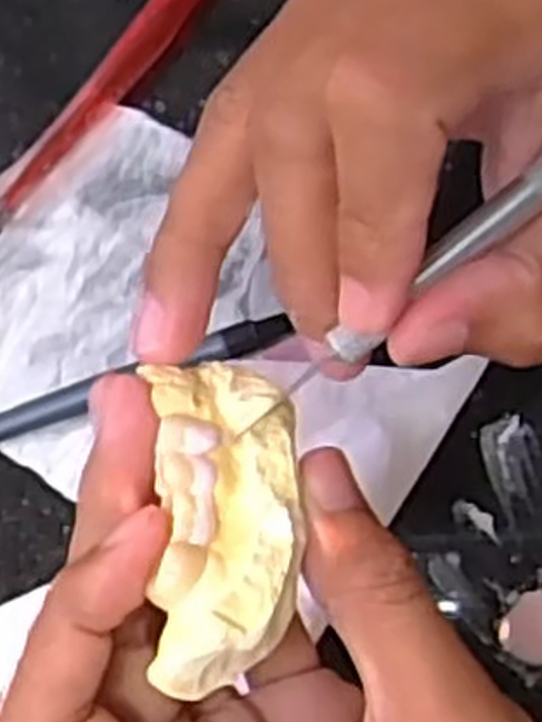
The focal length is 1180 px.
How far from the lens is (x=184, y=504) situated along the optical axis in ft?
0.689

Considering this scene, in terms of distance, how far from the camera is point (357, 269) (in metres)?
0.208

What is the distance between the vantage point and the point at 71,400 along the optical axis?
12.78 inches

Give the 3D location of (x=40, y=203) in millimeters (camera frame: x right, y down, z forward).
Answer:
(-66, -45, 345)

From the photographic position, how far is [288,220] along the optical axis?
0.214m

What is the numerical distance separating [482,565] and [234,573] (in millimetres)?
122

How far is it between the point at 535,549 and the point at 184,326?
132 millimetres

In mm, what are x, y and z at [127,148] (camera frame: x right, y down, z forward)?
(-42, -62, 351)

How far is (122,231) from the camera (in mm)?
345

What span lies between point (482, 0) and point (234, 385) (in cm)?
8.2

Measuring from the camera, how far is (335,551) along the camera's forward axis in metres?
0.214

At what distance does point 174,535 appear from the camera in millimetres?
207

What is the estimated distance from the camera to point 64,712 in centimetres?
19.9

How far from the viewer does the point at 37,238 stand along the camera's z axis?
343 millimetres

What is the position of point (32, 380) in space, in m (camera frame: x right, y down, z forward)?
(-0.066, 0.005, 0.330)
